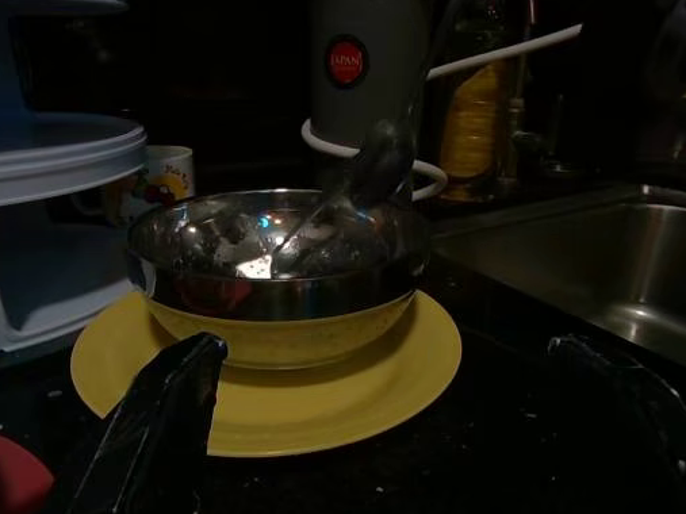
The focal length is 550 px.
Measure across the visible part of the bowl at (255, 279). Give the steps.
Actual size ≈ 14.3 cm
Edge pixels: (131, 279), (417, 279)
Size in pixels = 417 - 131 = 286 px
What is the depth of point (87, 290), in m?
0.37
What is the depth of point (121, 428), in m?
0.07
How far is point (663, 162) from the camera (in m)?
0.88
